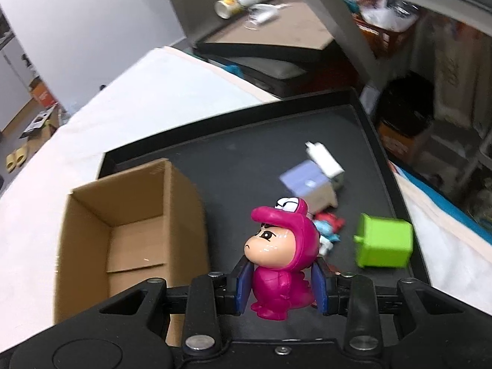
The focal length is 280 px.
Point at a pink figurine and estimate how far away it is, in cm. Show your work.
Location: (284, 248)
Opposite edges: (246, 257), (314, 260)
Size in pixels = √((314 - 246)² + (260 - 257)²) = 68 px
Real size ≈ 3.1 cm
Distance from the camera = focal length × real size / size in pixels = 280 × 3.1 / 68 = 12.8 cm
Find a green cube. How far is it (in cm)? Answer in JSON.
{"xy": [383, 241], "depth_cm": 25.5}
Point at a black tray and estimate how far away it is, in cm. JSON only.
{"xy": [236, 154], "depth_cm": 39.0}
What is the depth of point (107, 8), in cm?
104.3
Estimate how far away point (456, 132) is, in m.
0.795
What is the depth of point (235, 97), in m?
0.464
